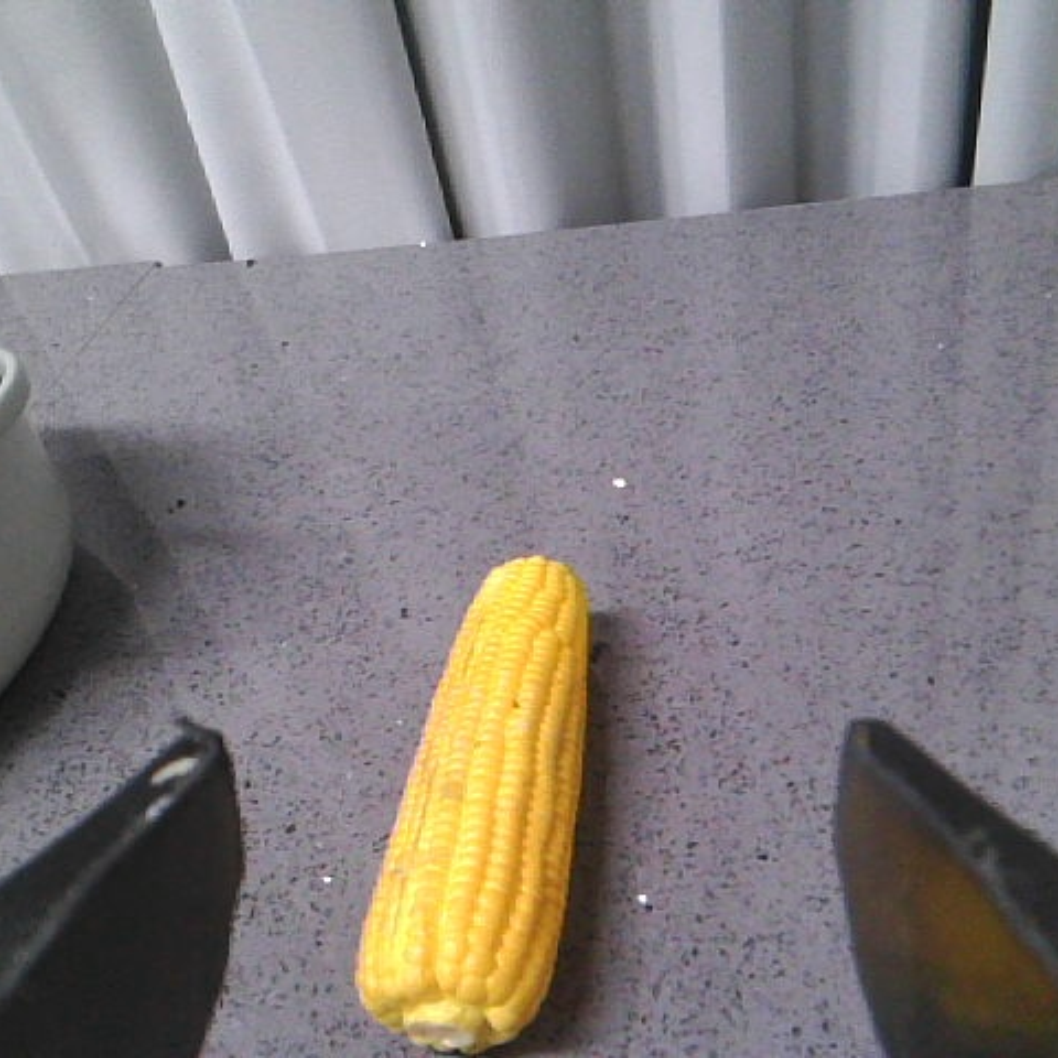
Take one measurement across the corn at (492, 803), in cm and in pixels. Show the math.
Actual size: about 4.8 cm
Edge pixels: (407, 778), (574, 828)
Apparent size = sqrt((574 - 407)^2 + (828 - 778)^2) = 174 px
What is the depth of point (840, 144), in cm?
63.8
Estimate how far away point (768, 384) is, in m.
0.492
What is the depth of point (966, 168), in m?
0.631
